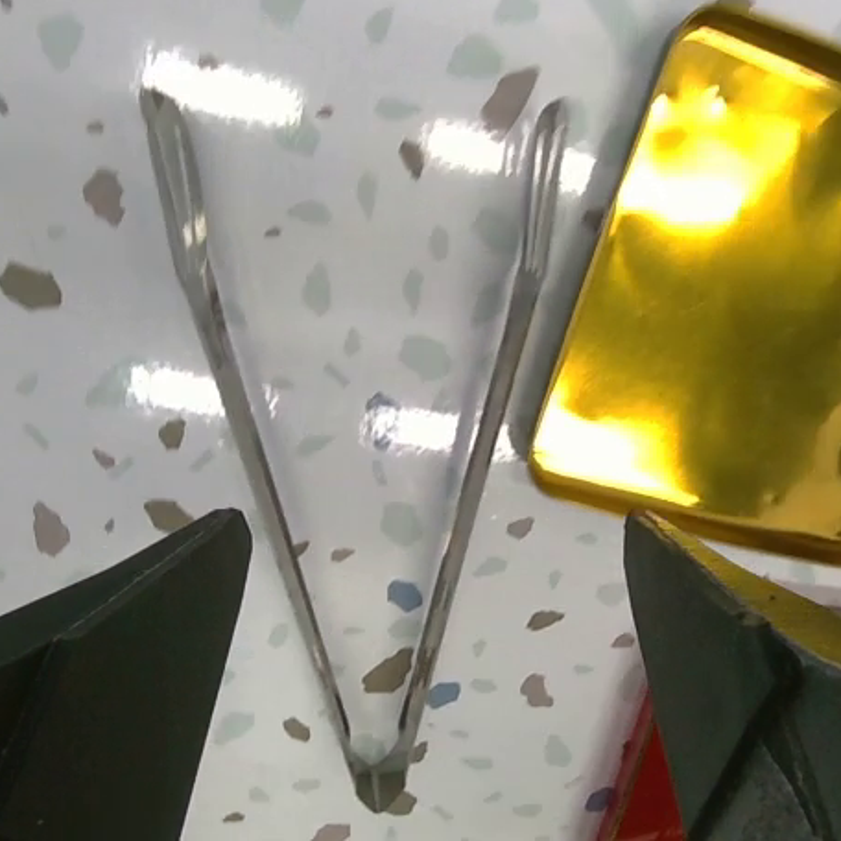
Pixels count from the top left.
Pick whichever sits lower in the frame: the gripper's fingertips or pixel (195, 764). Pixel (195, 764).
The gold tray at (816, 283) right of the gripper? Yes.
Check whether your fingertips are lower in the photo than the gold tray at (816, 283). Yes.
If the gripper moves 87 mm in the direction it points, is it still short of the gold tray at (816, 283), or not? Yes.
